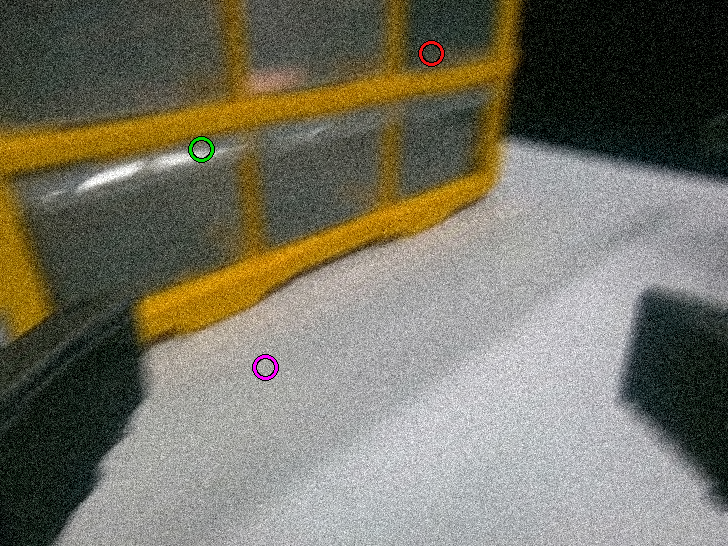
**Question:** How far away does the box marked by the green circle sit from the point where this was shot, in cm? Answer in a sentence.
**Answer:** It's roughly 24.9 centimetres from the lens.

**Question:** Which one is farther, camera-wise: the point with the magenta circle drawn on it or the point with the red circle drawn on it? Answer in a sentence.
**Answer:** That's the point with the red circle drawn on it.

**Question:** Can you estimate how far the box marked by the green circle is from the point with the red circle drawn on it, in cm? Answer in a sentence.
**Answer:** That's roughly 19.3 centimetres.

